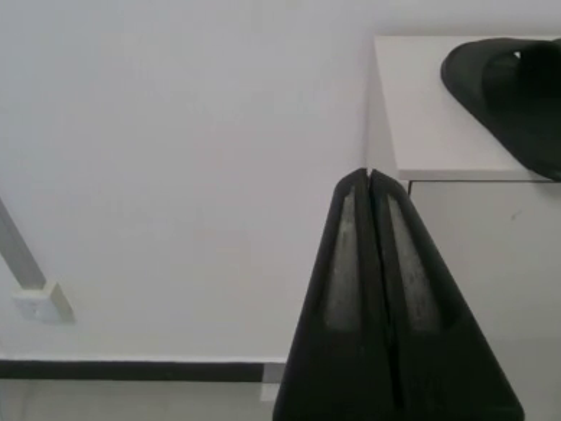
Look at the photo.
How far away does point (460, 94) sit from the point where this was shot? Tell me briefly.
The estimated depth of point (460, 94) from the camera is 33.8 centimetres.
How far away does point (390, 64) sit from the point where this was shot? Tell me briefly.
The estimated depth of point (390, 64) from the camera is 41.2 centimetres.
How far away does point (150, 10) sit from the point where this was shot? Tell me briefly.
The estimated depth of point (150, 10) from the camera is 49.4 centimetres.
